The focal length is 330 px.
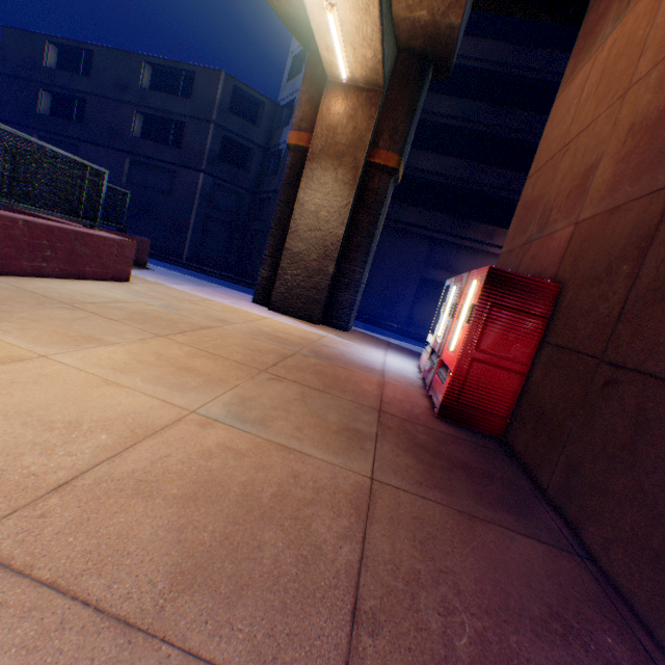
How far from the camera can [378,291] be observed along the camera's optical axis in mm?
20266

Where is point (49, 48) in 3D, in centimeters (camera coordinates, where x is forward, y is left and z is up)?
(2238, 1905, 1912)

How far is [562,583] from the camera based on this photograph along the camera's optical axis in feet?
6.49

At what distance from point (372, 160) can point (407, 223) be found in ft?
36.4

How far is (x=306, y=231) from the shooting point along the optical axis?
9055mm

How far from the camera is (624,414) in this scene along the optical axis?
240 cm

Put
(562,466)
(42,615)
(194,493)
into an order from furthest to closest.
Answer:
(562,466), (194,493), (42,615)

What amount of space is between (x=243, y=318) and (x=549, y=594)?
6.47 metres

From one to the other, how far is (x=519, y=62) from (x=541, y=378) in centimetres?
2144

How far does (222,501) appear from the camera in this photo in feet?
6.08

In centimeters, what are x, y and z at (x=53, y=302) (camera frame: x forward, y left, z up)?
(450, 378, 40)

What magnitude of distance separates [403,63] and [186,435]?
1016 cm

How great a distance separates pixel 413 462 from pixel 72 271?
6780 mm

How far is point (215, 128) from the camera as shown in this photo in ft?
68.7

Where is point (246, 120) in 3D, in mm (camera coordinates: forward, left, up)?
(22297, 5748, 14249)

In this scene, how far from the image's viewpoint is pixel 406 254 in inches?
778

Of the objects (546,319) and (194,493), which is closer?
(194,493)

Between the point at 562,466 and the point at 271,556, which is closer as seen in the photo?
the point at 271,556

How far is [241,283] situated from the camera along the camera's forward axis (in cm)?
1981

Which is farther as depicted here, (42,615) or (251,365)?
(251,365)

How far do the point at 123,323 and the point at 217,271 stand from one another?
1761cm

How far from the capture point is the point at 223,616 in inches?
50.2

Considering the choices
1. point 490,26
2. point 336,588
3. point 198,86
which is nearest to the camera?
point 336,588
